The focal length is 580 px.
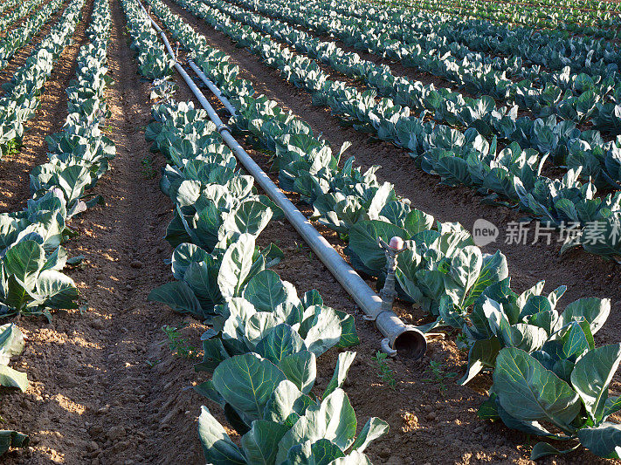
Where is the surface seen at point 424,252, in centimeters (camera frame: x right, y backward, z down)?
(71, -364, 13)

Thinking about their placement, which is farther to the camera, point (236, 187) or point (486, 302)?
point (236, 187)

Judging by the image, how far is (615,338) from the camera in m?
3.62

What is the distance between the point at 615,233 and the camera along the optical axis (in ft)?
13.2

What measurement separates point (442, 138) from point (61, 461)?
4858 millimetres

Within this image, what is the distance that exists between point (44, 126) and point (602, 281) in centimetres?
785

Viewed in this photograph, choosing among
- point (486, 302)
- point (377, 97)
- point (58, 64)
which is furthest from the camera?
point (58, 64)

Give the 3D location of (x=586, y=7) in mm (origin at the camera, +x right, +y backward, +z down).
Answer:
(11303, -23670, -9228)

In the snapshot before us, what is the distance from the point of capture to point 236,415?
2.43 meters

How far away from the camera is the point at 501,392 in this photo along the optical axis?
95.1 inches

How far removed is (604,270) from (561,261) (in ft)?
1.18

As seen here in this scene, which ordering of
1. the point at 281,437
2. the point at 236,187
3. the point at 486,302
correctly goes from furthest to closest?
1. the point at 236,187
2. the point at 486,302
3. the point at 281,437

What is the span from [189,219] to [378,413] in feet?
7.34

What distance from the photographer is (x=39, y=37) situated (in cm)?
1874

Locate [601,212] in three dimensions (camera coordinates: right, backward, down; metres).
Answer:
(2.10, -4.18, -0.15)

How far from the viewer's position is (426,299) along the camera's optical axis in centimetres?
356

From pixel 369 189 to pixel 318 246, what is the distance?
2.25 ft

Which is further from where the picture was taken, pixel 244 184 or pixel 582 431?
pixel 244 184

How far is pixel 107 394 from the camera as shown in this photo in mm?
3139

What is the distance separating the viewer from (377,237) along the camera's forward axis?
385cm

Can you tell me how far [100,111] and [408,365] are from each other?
679 cm

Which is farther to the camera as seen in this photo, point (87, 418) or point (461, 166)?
point (461, 166)

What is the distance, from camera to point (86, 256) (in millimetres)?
4642
